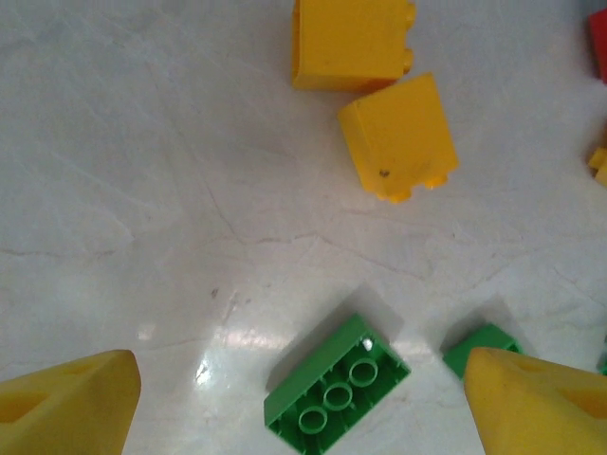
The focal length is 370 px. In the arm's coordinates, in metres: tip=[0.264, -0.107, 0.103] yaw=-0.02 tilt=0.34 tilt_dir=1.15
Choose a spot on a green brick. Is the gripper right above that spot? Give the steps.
Green brick: at (337, 384)
Spot straight below the gripper: (274, 278)
Offset right in the picture ≈ 0.026 m
Offset up in the picture ≈ -0.044 m
Picture right, in the arm's axes = (cos(yaw), sin(yaw)) = (cos(-0.02), sin(-0.02)) = (1.000, -0.020)
Picture up, in the arm's axes = (-sin(yaw), cos(yaw)) = (0.020, 1.000)
Move = offset right * picture right + offset up * picture up = 0.026 * (1.000, -0.020) + (-0.044) * (0.020, 1.000) = (0.025, -0.045) m
New position = tip + move = (0.264, -0.107) + (0.025, -0.045) = (0.289, -0.152) m
Length of the move = sqrt(0.025^2 + (-0.045)^2) = 0.051 m
Lined up (within 0.02 m)? 0.051 >= 0.02, so no
